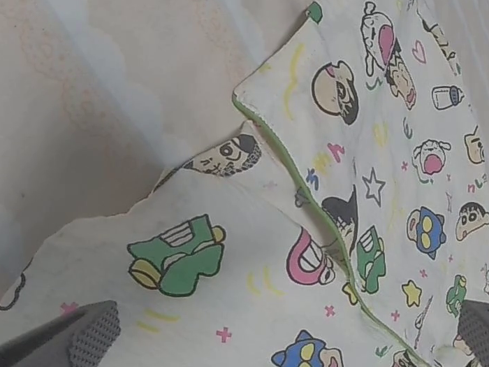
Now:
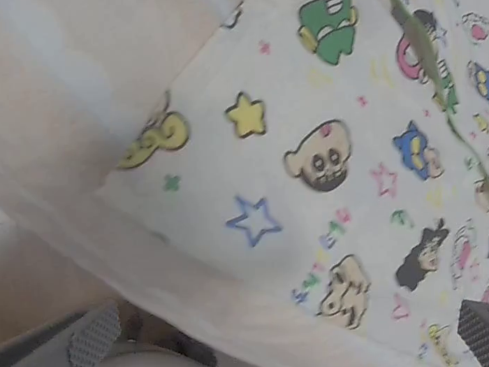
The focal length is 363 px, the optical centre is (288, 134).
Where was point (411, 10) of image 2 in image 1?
[319, 198]
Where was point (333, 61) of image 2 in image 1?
[185, 291]
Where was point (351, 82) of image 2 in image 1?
[210, 313]
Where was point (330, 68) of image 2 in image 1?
[180, 302]
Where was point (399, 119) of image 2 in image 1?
[283, 333]
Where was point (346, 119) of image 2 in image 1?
[195, 364]
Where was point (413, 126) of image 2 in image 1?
[304, 334]
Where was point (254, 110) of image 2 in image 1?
out of view
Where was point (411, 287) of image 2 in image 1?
out of view
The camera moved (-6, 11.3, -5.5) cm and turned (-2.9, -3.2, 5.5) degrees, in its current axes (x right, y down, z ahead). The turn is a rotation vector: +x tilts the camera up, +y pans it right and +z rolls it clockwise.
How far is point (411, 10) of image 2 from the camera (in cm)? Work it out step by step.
Match in image 1: (319, 198)
Lens distortion: too large to triangulate
Depth ~ 25.0 cm
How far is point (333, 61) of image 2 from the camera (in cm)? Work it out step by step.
Match in image 1: (185, 291)
Lens distortion: too large to triangulate
Depth ~ 21.5 cm
